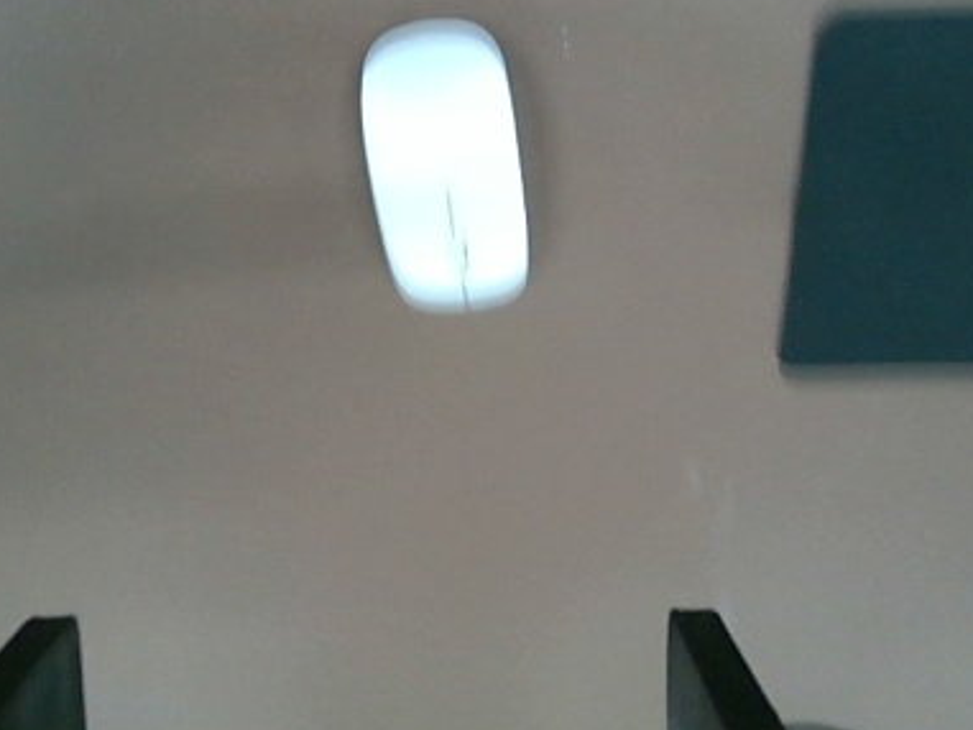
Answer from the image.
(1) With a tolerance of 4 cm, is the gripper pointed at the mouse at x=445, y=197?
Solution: no
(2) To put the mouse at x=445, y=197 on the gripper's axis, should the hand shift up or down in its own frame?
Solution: up
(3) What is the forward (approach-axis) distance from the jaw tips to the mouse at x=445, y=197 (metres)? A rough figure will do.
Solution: 0.24 m
